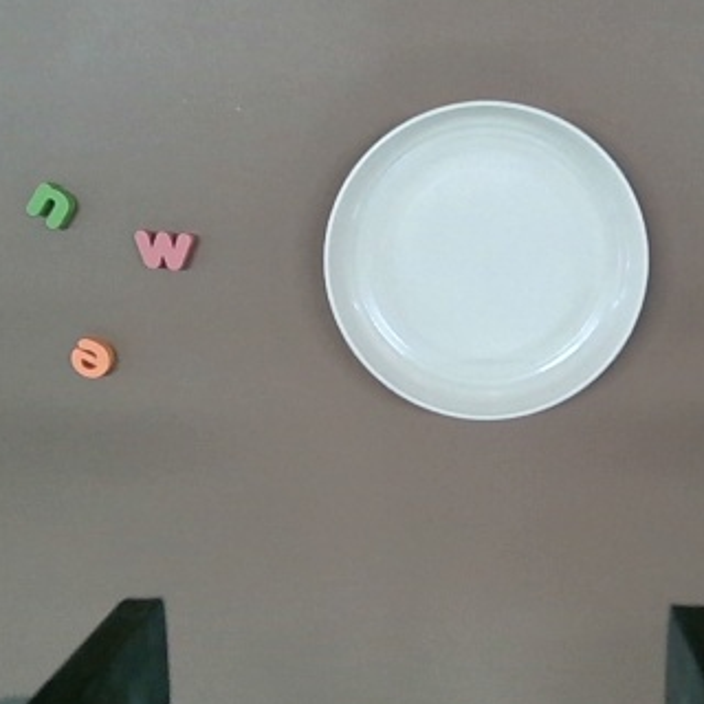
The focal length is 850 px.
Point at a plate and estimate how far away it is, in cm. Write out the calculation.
Position in the image: (487, 256)
Endpoints: (324, 260), (647, 260)
Apparent size = 647 − 324 = 323 px
Physical size ≈ 19.9 cm
Distance from the camera = focal length × physical size / apparent size = 850 × 19.9 / 323 = 52.4 cm
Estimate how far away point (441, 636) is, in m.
0.61
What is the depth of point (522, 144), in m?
0.52
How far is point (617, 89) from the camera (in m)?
0.52
